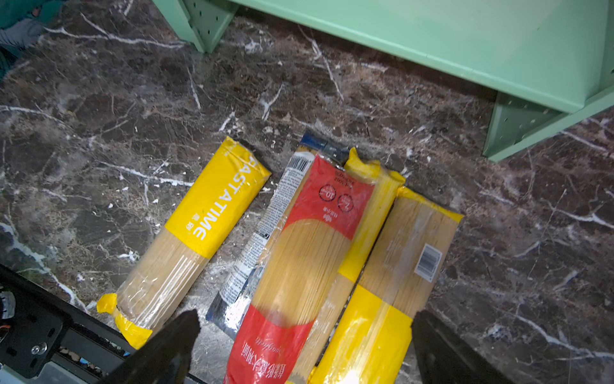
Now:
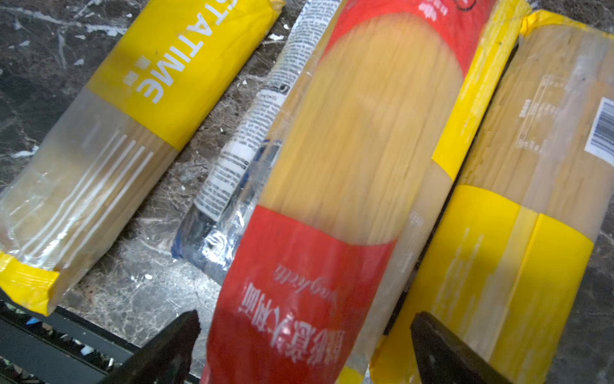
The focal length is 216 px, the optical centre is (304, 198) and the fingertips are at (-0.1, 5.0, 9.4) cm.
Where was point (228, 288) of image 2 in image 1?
[237, 344]
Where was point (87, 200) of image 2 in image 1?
[167, 293]
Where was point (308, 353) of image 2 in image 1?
[266, 373]
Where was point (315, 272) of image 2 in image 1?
[271, 340]
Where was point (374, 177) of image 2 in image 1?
[301, 294]
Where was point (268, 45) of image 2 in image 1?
[262, 194]
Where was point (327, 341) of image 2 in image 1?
[275, 369]
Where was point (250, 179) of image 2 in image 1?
[248, 285]
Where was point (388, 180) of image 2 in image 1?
[308, 294]
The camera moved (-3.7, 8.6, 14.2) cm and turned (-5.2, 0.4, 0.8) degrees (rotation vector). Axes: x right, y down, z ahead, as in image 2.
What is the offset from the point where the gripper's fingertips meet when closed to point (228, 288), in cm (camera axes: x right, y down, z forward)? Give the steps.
In image 1: (237, 344)
Lens distortion: small, but non-square pixels can throw off triangulation
Depth ≈ 9.7 cm
Right of the camera ≈ -3.4 cm
Down from the camera ≈ 3.8 cm
Offset = (right, down, depth) − fingertips = (-3.4, 3.8, 9.7) − (-0.1, 5.0, 9.4) = (-3.3, -1.2, 0.3) cm
Would closing now pinch that exact spot? maybe
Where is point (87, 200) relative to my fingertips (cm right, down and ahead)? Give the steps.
In image 1: (167, 293)
Lens distortion: small
Without the rotation = (167, 293) rotated by (5.2, -0.4, -0.8) degrees = (171, 273)
Disparity in x = 171 − 87 = 84 px
Pixels from centre = 171 − 304 = -133 px
Depth = (focal length × move right − pixels from centre × move ahead) / disparity = (216 × (-3.7) − (-133) × 14.2) / 84 = (-799.2 − (-1888.6)) / 84 = 1089.4 / 84 = 13.0 cm
Right of the camera = (x − centre x) × depth / focal length = (87 − 304) × 13.0 / 216 = -13.1 cm
Down from the camera = (y − centre y) × depth / focal length = (200 − 198) × 13.0 / 216 = 0.1 cm
Offset = (right, down, depth) − fingertips = (-13.1, 0.1, 13.0) − (-0.1, 5.0, 9.4) = (-13.0, -4.9, 3.6) cm
Would closing now pinch that exact spot? no
